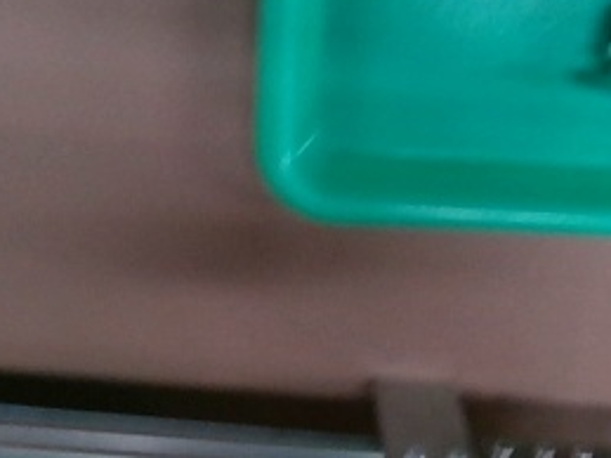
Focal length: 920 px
Query: How far does the camera sit from point (232,326)?
[A] 0.37m
[B] 0.04m
[C] 0.08m
[D] 0.18m
Result: A
Query: Range to point (50,17)?
[A] 0.04m
[B] 0.16m
[C] 0.08m
[D] 0.33m
Result: D
Query: Checking: how far is point (286,385) from point (296,112)?
[A] 0.06m
[B] 0.03m
[C] 0.25m
[D] 0.12m
Result: D
Query: How far is point (232,326) located from point (50,17)?
[A] 0.06m
[B] 0.14m
[C] 0.03m
Result: B
Query: distance camera point (296,112)
[A] 0.32m
[B] 0.15m
Result: A
Query: Report the depth value at point (536,263).
[A] 0.36m
[B] 0.25m
[C] 0.18m
[D] 0.13m
Result: A
Query: How far is point (286,385) from me, looking through this camera?
[A] 0.38m
[B] 0.17m
[C] 0.08m
[D] 0.04m
Result: A
Query: What's the depth of point (491,246) in this frame?
[A] 0.65m
[B] 0.36m
Result: B
